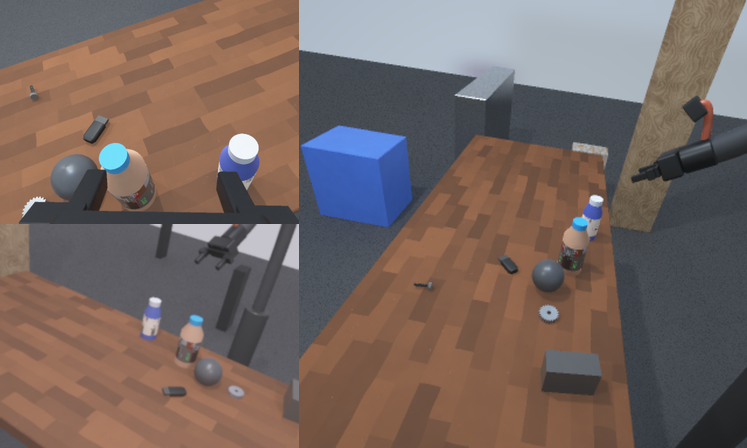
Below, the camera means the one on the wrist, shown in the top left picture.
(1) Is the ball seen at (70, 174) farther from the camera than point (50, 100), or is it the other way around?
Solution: point (50, 100)
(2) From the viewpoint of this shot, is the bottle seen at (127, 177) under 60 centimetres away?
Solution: Yes.
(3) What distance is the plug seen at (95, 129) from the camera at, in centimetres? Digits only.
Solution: 41.8
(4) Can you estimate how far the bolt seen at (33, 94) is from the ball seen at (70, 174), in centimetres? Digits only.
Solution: 24.3
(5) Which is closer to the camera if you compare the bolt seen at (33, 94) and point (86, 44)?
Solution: bolt seen at (33, 94)
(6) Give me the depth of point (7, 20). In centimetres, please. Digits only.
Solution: 200.9
